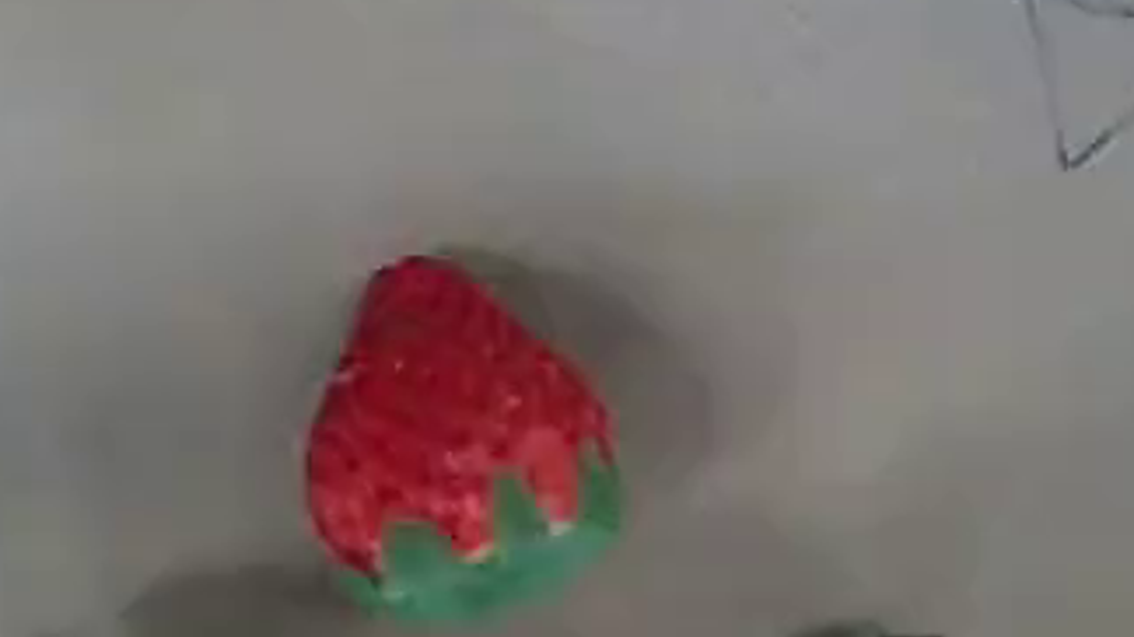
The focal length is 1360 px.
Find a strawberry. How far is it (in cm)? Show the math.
Location: (460, 439)
Edges: (341, 574), (549, 342)
Apparent size = sqrt((549 - 341)^2 + (574 - 342)^2) = 312 px
Physical size: about 3.2 cm
Distance = focal length * physical size / apparent size = 1360 * 3.2 / 312 = 13.9 cm
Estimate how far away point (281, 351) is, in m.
0.151
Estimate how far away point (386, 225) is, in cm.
15.0
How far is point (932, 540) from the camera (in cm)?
15.2
